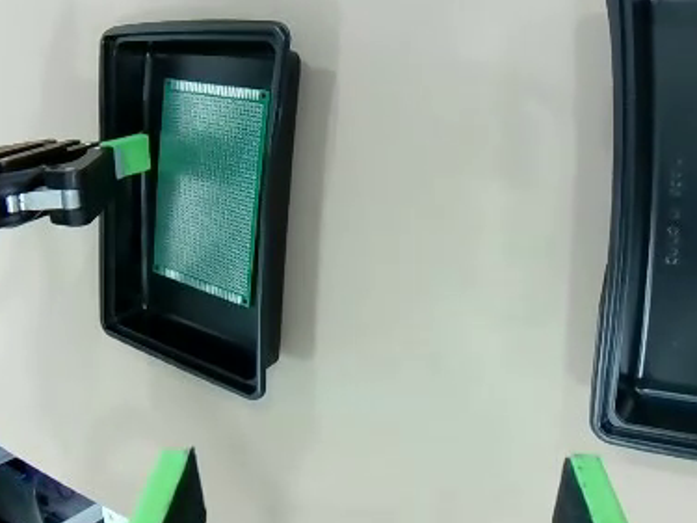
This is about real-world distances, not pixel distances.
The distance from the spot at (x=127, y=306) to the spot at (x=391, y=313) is 182 mm.
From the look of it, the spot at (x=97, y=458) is 494 mm from the camera.
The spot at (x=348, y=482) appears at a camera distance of 359 mm.
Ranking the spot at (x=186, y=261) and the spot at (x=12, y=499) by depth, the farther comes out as the spot at (x=12, y=499).
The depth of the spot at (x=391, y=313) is 324 mm.
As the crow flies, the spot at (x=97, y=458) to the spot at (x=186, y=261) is 217 mm.
